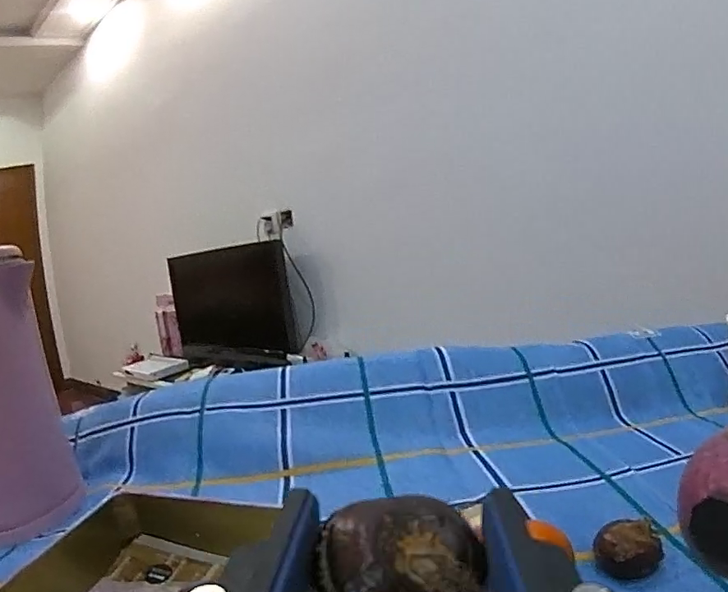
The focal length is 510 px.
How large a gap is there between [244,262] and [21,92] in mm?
3475

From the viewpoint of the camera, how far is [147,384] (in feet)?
7.058

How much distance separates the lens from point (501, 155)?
56.71 inches

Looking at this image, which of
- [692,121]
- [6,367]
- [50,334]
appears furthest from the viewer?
[50,334]

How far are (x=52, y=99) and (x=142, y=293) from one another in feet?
7.541

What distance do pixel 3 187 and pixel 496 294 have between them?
414.9 centimetres

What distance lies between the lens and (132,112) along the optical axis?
2638 mm

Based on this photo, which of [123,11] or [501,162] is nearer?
[501,162]

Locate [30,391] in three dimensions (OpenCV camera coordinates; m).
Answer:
(-0.271, 0.065, 0.336)

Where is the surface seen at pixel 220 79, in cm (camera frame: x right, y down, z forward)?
(-67.0, -102.6, 213.2)

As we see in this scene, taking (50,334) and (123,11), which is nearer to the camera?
(123,11)

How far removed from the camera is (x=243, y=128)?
2076mm

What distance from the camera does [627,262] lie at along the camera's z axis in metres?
1.259

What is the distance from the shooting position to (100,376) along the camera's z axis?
3387mm

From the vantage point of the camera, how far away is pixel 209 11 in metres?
2.138

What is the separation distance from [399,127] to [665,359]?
1.358 m

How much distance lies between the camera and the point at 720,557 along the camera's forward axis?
0.313 feet

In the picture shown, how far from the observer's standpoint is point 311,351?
6.191 ft

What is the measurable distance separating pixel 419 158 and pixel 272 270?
0.692m

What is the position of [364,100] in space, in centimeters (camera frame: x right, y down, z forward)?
(-0.7, -69.8, 169.8)

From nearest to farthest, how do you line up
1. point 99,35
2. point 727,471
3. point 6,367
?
point 727,471 < point 6,367 < point 99,35

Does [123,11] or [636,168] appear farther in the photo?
[123,11]

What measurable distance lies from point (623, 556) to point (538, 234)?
1.295 metres
